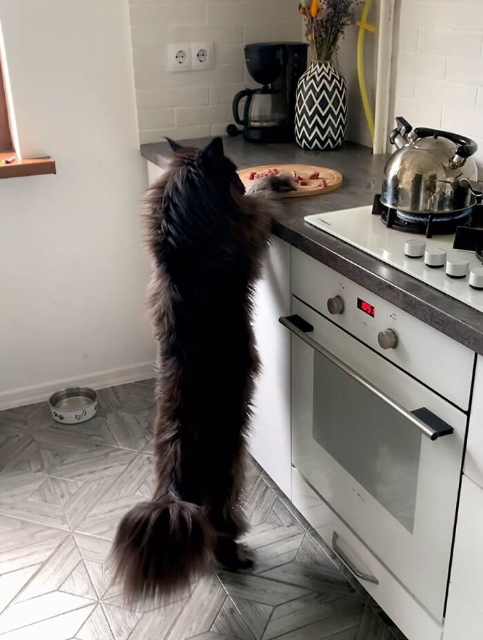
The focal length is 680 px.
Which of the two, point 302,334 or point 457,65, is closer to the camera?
point 302,334

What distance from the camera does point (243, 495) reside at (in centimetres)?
172

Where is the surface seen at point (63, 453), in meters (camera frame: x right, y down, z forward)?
(-0.59, 0.44, 2.26)

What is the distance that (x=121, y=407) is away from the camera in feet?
8.27

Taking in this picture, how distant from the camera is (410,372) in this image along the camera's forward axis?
123 centimetres

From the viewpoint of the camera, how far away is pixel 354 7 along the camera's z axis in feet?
7.04

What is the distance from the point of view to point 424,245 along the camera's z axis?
1286 millimetres

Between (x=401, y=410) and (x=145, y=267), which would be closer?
(x=401, y=410)

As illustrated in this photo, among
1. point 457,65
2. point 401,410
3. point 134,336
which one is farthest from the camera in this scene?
point 134,336

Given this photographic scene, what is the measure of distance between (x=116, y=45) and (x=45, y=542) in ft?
5.06

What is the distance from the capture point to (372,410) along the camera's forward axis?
139 centimetres

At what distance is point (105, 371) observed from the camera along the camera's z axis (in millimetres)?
2639

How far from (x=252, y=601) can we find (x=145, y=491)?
0.53 meters

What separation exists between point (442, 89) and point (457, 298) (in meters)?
1.01

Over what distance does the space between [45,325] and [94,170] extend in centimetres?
59

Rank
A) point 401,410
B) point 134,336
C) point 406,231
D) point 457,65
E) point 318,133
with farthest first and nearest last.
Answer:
point 134,336, point 318,133, point 457,65, point 406,231, point 401,410

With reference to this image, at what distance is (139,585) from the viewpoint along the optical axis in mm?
1333

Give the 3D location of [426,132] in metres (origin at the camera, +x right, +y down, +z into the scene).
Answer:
(0.42, -0.43, 1.55)

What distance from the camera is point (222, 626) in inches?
63.7

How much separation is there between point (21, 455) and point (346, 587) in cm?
115

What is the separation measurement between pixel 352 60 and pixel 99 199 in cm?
98

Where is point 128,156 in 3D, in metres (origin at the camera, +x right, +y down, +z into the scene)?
(-0.39, -0.57, 2.36)

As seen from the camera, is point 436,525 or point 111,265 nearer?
point 436,525
